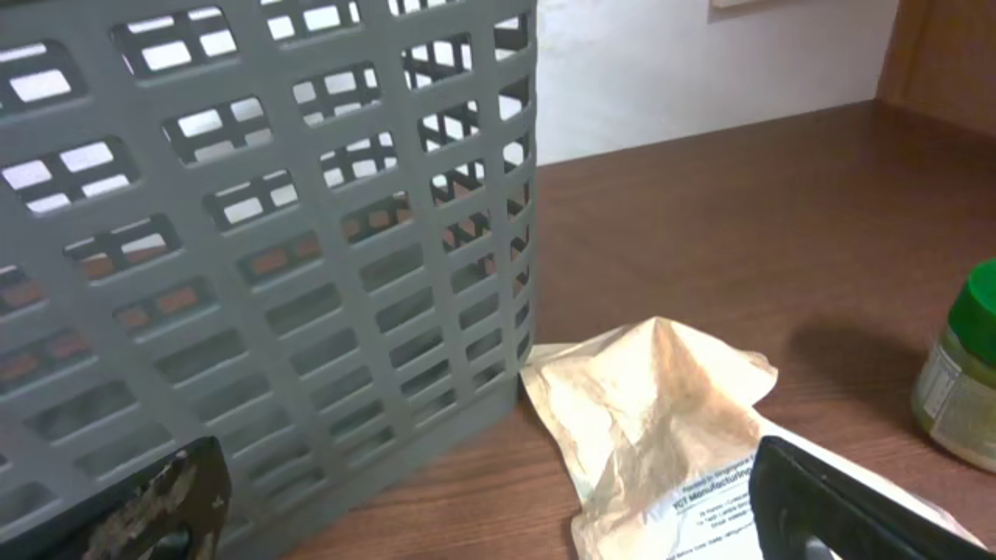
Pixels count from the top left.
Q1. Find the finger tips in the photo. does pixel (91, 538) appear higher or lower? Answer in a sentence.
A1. Pixel (91, 538) is lower in the photo.

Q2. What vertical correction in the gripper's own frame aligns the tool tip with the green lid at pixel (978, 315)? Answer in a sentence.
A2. The TCP, moving up or down in the tool frame to center on the green lid at pixel (978, 315), needs to go 3.4 cm down.

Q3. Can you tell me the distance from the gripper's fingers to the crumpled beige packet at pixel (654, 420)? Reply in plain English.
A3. Straight-line range from the fingertips to the crumpled beige packet at pixel (654, 420): 17.8 cm.

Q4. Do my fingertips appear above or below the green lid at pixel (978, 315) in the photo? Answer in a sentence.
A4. In the photo, the fingertips are below the green lid at pixel (978, 315).

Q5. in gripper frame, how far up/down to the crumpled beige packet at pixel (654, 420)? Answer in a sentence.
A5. In the gripper frame, the vertical correction needed to align with the crumpled beige packet at pixel (654, 420) is 9.7 cm down.

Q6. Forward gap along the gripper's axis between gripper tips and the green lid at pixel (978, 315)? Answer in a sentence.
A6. For the fingertips to be even with the green lid at pixel (978, 315), the arm must advance 12.1 cm.

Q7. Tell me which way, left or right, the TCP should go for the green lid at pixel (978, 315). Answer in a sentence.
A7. Relative to the end effector, the green lid at pixel (978, 315) falls on the right.

